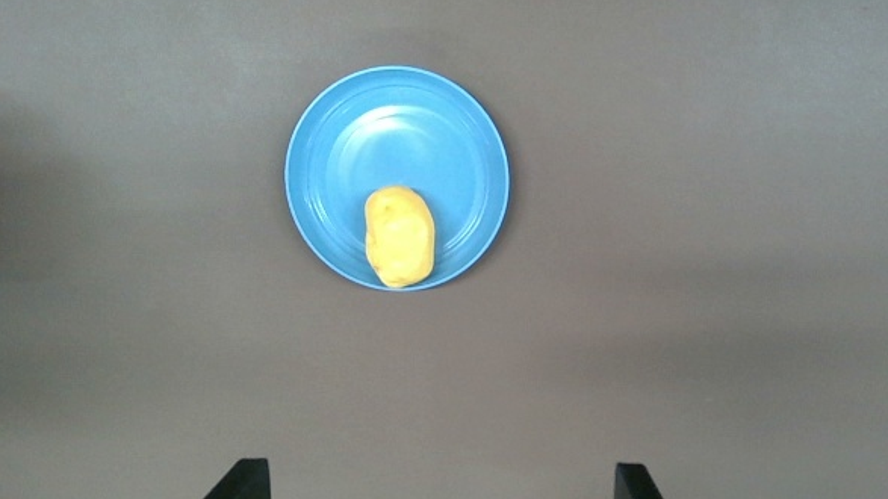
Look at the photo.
In the image, going from the plate located at (389, 126) to the potato, is the direction up or down?
Down
To back off from the plate located at (389, 126), should the gripper slide right or left?
Right
Which way — right or left — should the gripper move to line up with the potato?
Left
